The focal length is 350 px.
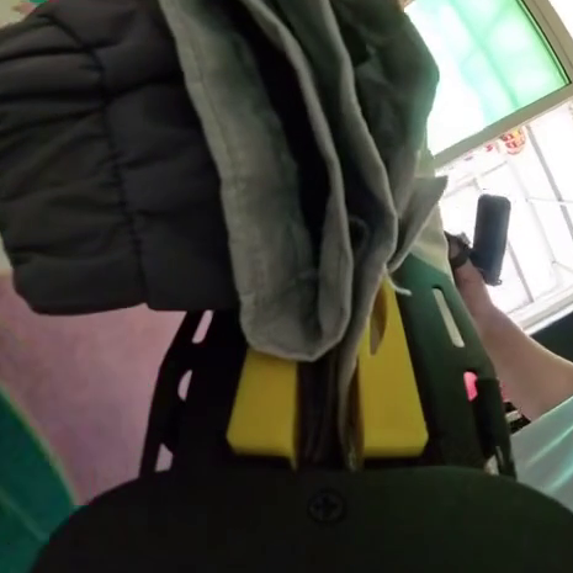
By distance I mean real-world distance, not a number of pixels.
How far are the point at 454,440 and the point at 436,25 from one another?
6.903 feet

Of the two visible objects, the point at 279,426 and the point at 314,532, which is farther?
the point at 279,426

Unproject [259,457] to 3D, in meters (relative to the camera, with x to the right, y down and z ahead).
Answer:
(-0.006, 0.035, 0.067)

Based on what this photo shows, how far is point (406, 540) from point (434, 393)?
0.034 metres

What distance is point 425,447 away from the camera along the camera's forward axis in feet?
0.209

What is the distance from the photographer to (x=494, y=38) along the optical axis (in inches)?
51.67

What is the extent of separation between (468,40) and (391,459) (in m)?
2.104

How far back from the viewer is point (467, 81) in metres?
1.502

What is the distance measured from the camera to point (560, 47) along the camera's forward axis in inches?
44.16

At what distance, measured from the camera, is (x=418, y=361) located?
78mm

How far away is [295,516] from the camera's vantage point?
50 mm

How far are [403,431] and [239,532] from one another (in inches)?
1.46

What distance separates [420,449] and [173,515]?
0.047 metres

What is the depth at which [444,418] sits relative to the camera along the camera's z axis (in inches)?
2.60

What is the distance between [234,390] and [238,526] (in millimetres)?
32

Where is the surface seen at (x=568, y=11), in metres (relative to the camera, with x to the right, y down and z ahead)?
(1.459, -1.412, 1.030)

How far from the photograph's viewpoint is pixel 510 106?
1.464 meters

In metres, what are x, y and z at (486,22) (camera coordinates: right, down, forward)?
(1.035, -1.384, 1.284)

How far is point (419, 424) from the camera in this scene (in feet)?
0.216
